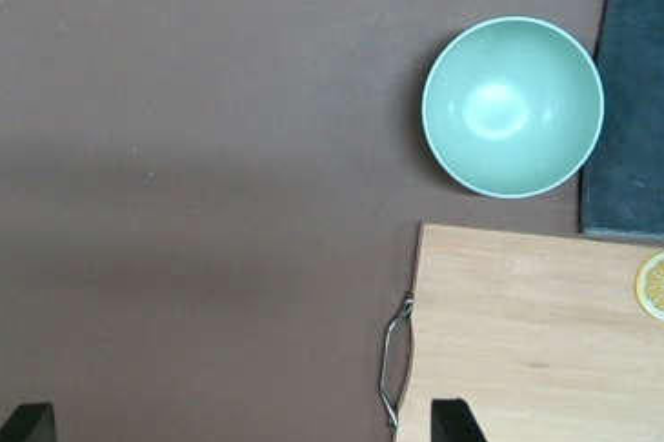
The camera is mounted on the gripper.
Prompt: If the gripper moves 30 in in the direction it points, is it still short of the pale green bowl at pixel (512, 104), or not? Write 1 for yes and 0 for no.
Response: 0

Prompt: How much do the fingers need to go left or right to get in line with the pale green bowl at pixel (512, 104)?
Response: Roughly 7.4 in right.

